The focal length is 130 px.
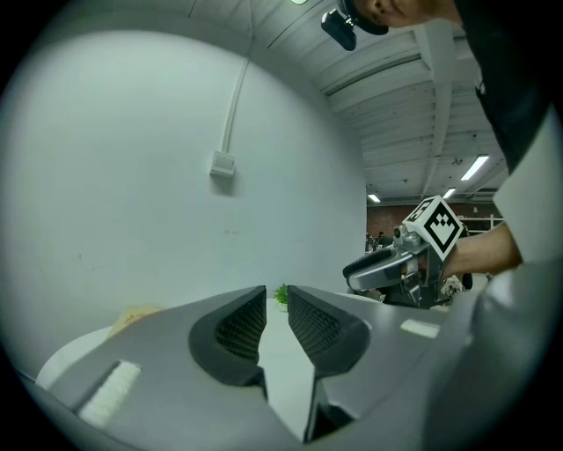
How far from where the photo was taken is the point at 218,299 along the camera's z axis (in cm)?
8.1

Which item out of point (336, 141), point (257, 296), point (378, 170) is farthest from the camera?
point (378, 170)

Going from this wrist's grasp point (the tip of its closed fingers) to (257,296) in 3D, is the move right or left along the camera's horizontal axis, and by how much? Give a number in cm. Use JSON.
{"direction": "left", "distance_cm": 2.4}

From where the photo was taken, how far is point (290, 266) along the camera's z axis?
2.440 ft

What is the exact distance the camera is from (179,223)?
1.316 ft

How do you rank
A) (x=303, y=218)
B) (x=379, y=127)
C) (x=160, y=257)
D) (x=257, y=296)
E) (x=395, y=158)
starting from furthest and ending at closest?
(x=395, y=158)
(x=379, y=127)
(x=303, y=218)
(x=160, y=257)
(x=257, y=296)

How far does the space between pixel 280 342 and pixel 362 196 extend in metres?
1.932

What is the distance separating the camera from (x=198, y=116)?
40.8 centimetres

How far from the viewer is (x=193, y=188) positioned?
0.431 metres

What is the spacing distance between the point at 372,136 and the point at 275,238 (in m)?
2.411

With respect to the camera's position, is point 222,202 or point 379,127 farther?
point 379,127

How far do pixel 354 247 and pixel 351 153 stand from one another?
46.04 inches

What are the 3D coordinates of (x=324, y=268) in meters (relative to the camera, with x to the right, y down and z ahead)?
(0.362, 0.356, 0.984)

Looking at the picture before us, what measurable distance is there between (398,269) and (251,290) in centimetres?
18.4

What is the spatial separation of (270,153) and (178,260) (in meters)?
0.638

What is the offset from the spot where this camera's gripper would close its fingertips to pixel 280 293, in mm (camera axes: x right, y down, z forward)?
(0, 233, 389)

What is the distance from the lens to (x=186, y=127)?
15.26 inches

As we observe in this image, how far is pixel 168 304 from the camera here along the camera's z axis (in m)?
0.358

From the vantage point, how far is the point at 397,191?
3808mm

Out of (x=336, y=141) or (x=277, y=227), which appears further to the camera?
(x=336, y=141)

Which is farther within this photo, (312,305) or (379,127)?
(379,127)

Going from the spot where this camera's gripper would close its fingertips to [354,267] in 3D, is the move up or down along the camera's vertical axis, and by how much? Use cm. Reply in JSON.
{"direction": "down", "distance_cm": 3.1}

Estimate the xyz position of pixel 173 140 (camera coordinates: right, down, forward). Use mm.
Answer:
(-383, -304, 365)

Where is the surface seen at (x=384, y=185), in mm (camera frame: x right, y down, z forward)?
(3492, -1233, 3575)

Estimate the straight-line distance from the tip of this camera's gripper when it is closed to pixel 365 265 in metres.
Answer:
0.198

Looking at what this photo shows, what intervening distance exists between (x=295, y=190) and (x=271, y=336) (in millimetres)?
704

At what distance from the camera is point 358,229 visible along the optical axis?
4.985 ft
